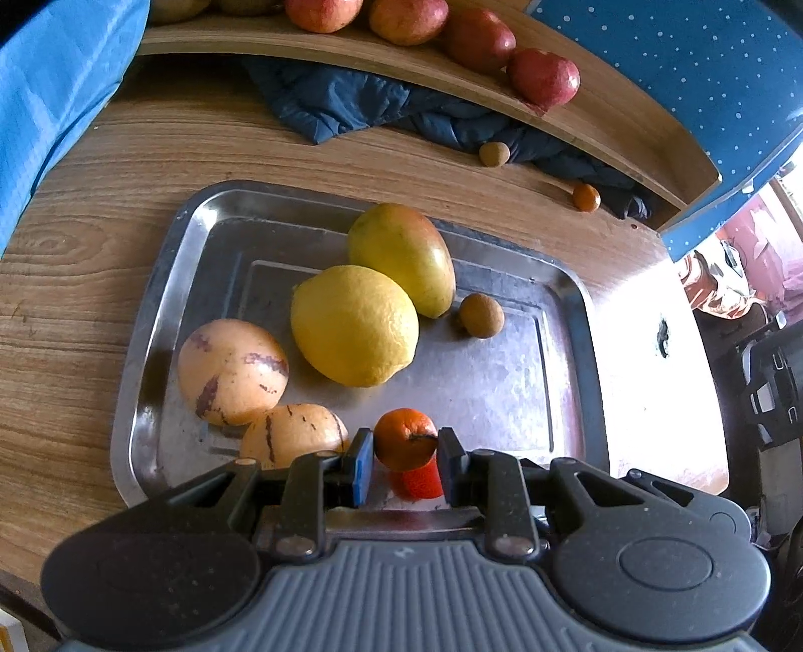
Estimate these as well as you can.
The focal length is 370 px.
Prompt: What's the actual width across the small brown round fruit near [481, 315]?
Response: 31 millimeters

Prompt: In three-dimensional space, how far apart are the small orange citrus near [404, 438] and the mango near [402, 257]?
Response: 94 millimeters

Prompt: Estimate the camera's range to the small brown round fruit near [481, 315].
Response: 223 millimeters

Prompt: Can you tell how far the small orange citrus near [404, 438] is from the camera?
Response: 136 millimeters

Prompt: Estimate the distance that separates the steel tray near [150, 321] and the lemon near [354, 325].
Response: 106 millimeters

